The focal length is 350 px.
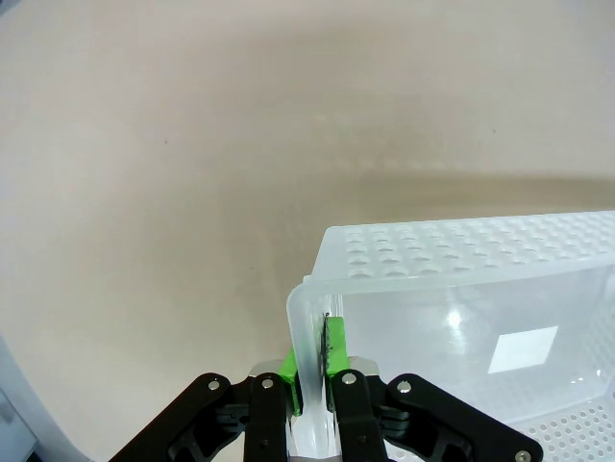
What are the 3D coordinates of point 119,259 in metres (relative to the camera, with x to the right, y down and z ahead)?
(-0.135, 0.017, 0.226)

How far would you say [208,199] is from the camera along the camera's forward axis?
0.641ft

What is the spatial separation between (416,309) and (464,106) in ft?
0.378

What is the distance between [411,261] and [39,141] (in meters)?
0.261

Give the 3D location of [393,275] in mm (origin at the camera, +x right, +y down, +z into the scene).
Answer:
(28, 13, 108)

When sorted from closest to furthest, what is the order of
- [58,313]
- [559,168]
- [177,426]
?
[177,426] → [559,168] → [58,313]

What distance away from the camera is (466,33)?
5.52 inches

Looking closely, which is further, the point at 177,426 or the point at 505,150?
the point at 505,150

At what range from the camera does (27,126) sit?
0.195m

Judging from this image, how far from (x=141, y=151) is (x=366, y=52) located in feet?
0.458

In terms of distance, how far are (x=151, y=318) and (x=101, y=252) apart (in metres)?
0.062

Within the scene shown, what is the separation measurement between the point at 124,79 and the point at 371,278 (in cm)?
18.0

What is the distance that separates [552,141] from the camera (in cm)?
15.2

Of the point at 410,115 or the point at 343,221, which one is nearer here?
the point at 410,115

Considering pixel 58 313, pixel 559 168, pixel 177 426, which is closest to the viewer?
pixel 177 426

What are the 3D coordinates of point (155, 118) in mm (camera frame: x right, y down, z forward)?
(-88, -68, 181)

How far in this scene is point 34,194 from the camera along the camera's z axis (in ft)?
0.711

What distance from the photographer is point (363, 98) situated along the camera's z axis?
0.533ft

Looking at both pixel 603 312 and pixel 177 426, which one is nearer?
pixel 177 426

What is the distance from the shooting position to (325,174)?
0.592ft

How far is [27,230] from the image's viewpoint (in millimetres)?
233

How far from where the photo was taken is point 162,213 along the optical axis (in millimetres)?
204

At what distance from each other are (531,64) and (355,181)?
0.118 metres
